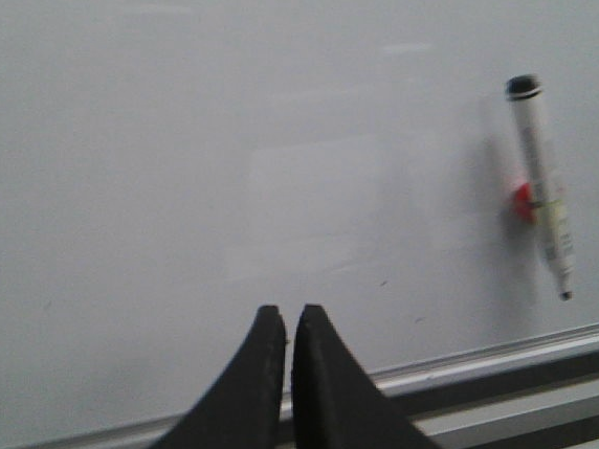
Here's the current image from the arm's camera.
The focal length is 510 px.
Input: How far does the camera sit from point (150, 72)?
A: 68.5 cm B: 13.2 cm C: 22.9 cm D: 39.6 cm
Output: C: 22.9 cm
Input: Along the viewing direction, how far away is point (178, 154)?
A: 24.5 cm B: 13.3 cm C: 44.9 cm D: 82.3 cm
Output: A: 24.5 cm
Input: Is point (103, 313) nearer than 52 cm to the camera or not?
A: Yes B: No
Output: A: Yes
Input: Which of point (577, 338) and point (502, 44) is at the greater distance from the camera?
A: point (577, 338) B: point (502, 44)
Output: A: point (577, 338)
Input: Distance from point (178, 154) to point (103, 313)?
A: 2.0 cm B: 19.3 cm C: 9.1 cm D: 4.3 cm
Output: C: 9.1 cm
